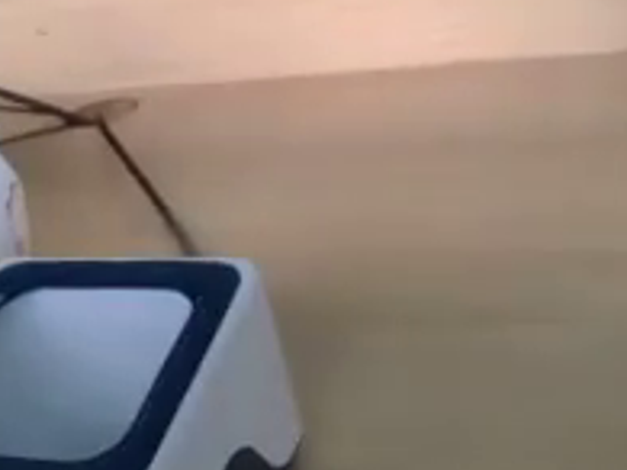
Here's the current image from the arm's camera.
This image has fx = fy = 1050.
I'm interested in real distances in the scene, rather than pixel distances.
As the crow flies, the spot at pixel <120, 175> to the spot at pixel <374, 130> is 13.9 cm.
Between the spot at pixel <290, 455> and the spot at pixel <307, 136>, the distance is 28.0 cm.
The distance from the camera to the spot at pixel <155, 123> exceeds that to the spot at pixel <236, 394> by 35.1 cm.
The spot at pixel <120, 175> has a depth from the camera of 56.8 cm.
Depth-wise, the spot at pixel <307, 136> exceeds the spot at pixel <606, 436> by 25.0 cm.
